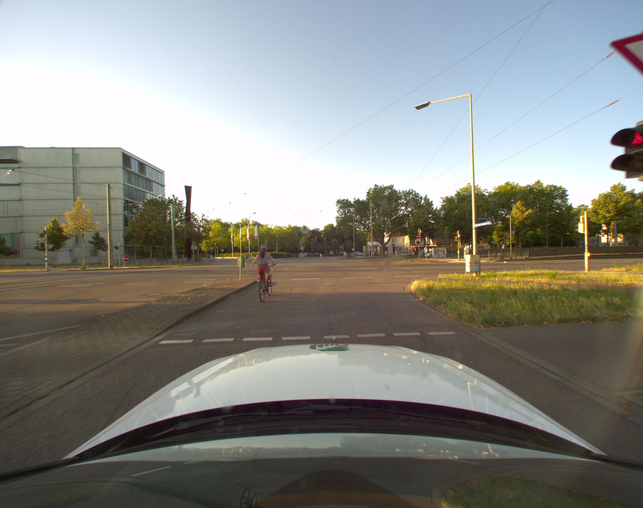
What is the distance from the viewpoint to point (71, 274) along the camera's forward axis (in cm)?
1828

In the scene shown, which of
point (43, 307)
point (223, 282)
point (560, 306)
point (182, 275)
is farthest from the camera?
point (182, 275)

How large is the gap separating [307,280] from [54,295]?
10.3 meters

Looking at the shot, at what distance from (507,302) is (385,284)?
5.15 meters

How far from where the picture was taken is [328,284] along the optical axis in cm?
1141

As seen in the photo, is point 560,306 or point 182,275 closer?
point 560,306

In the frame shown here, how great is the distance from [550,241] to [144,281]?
94.9 meters

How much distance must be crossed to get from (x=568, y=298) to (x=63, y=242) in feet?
174

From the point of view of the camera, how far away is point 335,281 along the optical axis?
1234cm

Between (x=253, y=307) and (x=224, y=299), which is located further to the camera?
(x=224, y=299)

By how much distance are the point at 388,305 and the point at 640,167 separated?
516 cm

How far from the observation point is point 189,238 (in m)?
51.6

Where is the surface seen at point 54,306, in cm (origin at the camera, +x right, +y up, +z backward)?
(-856, -169, -759)

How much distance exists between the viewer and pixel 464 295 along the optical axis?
749cm

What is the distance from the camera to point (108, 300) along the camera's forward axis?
8.32m

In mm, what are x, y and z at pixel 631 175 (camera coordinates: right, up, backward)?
(3439, 850, -2711)

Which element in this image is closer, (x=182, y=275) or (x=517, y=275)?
(x=517, y=275)

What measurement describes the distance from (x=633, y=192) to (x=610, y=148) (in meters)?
36.2

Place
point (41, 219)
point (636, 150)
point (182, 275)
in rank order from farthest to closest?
1. point (41, 219)
2. point (182, 275)
3. point (636, 150)

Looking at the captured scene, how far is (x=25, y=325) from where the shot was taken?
18.1 ft

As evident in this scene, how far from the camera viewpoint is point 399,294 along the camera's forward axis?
28.0 feet

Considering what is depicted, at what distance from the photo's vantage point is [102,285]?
12.5 metres

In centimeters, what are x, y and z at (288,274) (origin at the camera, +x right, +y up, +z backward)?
(-254, -143, -1617)
